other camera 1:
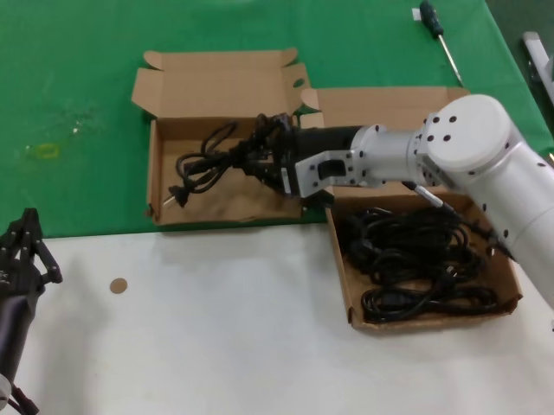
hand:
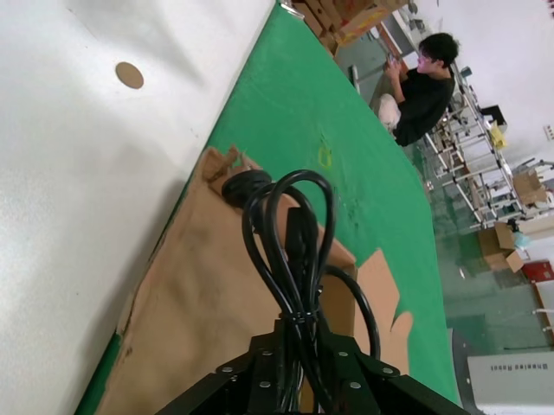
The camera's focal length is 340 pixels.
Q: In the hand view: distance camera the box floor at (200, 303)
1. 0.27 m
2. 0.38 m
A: 1. 0.27 m
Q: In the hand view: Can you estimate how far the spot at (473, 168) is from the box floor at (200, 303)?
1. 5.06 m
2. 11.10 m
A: 1. 5.06 m
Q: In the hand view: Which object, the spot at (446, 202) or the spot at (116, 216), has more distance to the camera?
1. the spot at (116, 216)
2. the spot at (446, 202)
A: 2. the spot at (446, 202)
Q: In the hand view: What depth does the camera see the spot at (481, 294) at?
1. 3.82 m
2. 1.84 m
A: 1. 3.82 m
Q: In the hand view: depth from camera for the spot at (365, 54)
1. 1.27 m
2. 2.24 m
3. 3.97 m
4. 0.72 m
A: 3. 3.97 m
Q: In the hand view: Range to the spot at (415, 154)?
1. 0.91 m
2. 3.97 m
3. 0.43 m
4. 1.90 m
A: 2. 3.97 m
